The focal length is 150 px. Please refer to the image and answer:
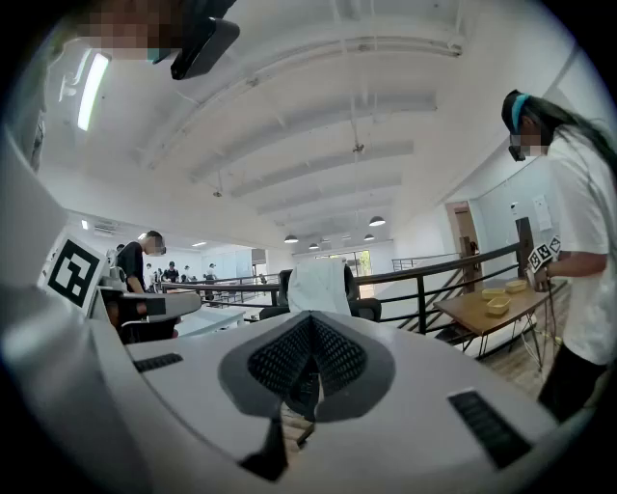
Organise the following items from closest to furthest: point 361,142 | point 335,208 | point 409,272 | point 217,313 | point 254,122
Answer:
1. point 409,272
2. point 217,313
3. point 254,122
4. point 361,142
5. point 335,208

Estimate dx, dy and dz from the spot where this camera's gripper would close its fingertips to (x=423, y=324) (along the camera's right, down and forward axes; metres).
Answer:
(1.071, 0.712, 0.932)

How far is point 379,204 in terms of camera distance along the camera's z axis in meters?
5.817

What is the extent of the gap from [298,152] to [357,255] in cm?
647.1

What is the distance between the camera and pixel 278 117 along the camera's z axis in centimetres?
214.2

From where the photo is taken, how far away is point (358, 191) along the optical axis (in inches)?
191.38

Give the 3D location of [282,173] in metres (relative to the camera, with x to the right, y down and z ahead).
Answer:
(-0.787, -2.064, 4.039)

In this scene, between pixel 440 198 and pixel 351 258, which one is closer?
pixel 440 198

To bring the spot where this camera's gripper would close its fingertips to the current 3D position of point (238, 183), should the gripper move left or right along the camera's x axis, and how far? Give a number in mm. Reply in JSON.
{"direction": "left", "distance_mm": 2213}

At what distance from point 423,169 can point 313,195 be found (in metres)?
3.604

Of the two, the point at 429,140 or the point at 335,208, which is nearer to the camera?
the point at 429,140

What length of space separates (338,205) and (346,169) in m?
1.977

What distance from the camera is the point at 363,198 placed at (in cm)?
538.9

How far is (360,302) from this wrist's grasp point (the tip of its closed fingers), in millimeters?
540

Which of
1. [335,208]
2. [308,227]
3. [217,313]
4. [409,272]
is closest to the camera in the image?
[409,272]

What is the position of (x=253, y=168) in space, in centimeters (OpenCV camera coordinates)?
(-154.2, -203.2, 357.8)

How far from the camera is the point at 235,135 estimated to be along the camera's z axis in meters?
2.388

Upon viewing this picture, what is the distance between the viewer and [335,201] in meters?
5.488

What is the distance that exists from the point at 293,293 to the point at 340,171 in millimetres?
4390

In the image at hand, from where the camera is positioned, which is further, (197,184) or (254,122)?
(197,184)

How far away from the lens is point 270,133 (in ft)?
8.292

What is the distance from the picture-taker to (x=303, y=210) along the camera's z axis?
602.9cm

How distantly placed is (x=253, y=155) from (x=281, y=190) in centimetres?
178.7

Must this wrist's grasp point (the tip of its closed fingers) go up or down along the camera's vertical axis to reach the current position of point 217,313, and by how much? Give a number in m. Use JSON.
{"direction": "down", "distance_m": 0.821}

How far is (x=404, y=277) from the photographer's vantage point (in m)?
1.199

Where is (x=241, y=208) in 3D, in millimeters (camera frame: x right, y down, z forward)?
(-2749, -1366, 5486)

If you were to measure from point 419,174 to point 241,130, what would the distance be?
441.0cm
